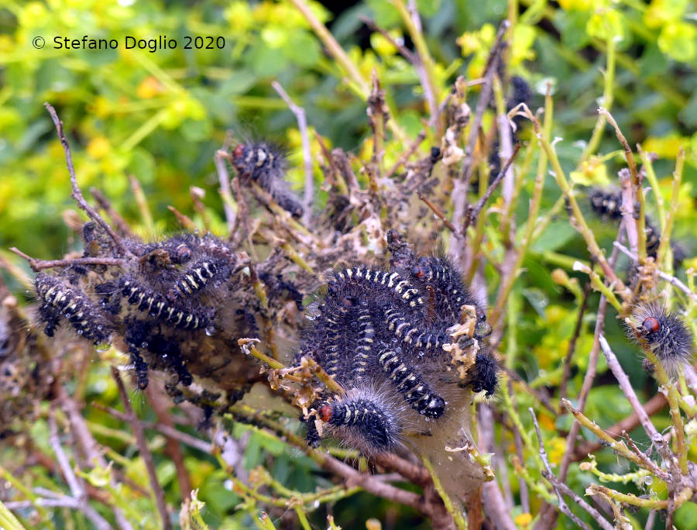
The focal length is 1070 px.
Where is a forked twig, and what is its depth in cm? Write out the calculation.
Pixel: (76, 187)
Edge pixels: (45, 103), (127, 255)
Size in the image = √((127 − 45)² + (255 − 103)²) = 173 px
Real size ≈ 3.6 cm
Distance from the camera = focal length × real size ÷ size in the image = 1070 × 3.6 ÷ 173 = 22.3 cm
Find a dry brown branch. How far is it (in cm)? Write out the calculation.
Pixel: (481, 110)
Edge pixels: (454, 223), (504, 20)
Size in the image = √((504 − 454)² + (223 − 20)²) = 209 px
Real size ≈ 5.5 cm
Distance from the camera = focal length × real size ÷ size in the image = 1070 × 5.5 ÷ 209 = 28.2 cm
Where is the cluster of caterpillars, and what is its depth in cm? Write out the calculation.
Pixel: (151, 300)
Edge pixels: (36, 289), (253, 318)
Size in the image = √((253 − 36)² + (318 − 289)²) = 219 px
Real size ≈ 4.7 cm
Distance from the camera = focal length × real size ÷ size in the image = 1070 × 4.7 ÷ 219 = 23.0 cm
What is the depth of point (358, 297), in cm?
22.5
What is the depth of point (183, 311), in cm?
22.7
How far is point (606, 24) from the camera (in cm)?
30.9
